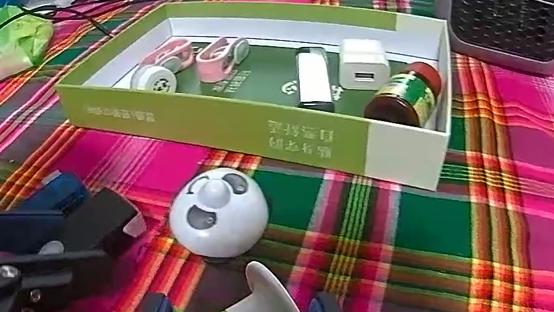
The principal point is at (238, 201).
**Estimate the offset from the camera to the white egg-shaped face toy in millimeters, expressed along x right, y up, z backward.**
(-7, -6, -171)

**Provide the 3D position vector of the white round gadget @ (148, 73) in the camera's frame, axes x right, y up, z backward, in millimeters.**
(-57, 81, -250)

